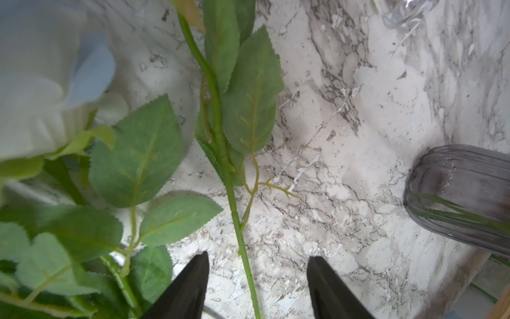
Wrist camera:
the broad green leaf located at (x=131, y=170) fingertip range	8 cm
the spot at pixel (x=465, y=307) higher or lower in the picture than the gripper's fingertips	lower
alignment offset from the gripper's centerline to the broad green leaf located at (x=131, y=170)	6 cm left / 4 cm up
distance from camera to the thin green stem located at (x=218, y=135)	11 cm
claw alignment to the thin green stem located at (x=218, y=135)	2 cm left / 5 cm up
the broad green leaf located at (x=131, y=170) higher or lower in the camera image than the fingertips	higher
